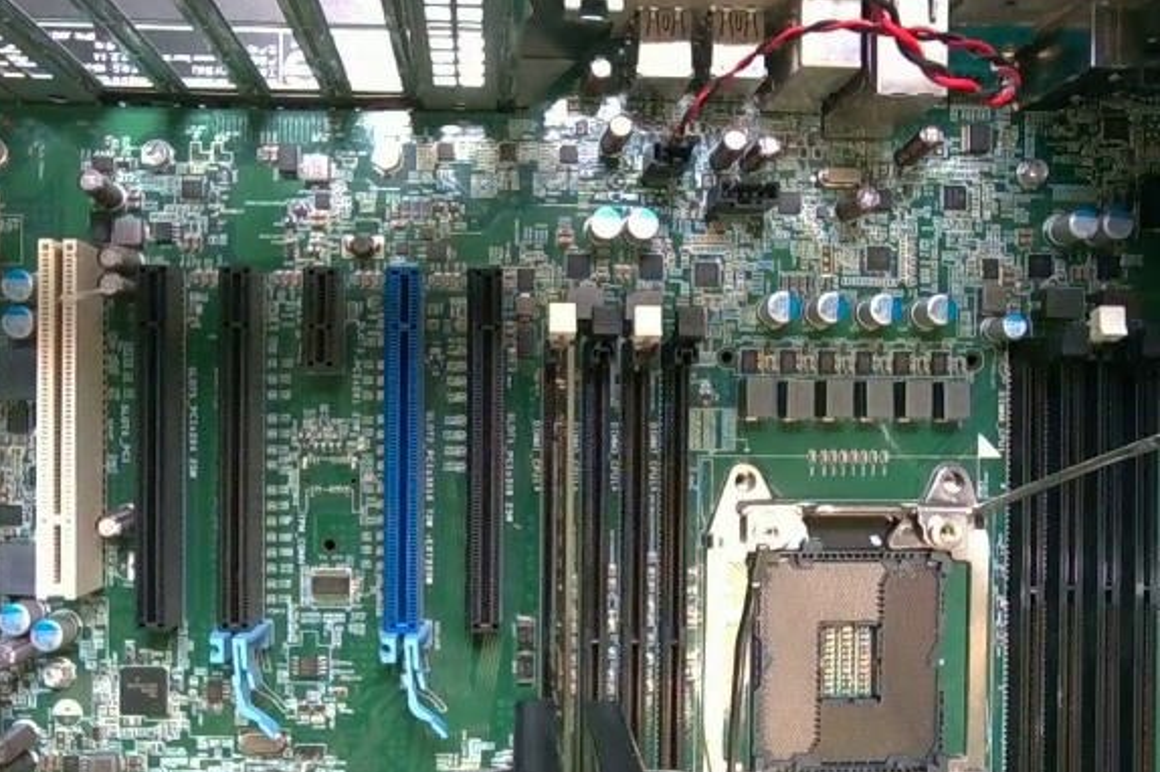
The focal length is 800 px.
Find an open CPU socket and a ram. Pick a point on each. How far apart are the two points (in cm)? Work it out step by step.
Open CPU socket: at (851, 659), depth ~ 21.0 cm
Ram: at (564, 538), depth ~ 20.5 cm
Gap in the image plane ~ 8.3 cm
Depth gap = 21.0 - 20.5 = 0.5 cm
Total distance = sqrt(gap in the image plane**2 + depth gap**2) = sqrt(8.3**2 + 0.5**2) = 8.3 cm
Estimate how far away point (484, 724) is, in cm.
20.7
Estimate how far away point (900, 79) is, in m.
0.180
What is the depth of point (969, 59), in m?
0.204
